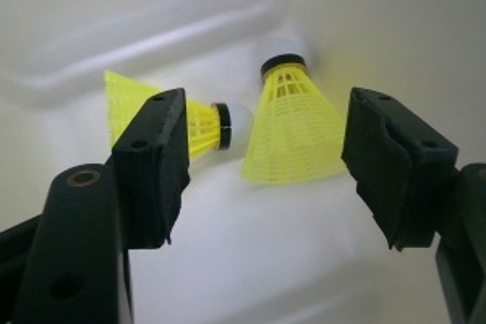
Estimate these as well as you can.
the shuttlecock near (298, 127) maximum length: 7.5 cm
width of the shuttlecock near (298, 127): 4.1 cm
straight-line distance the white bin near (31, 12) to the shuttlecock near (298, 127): 15.4 cm
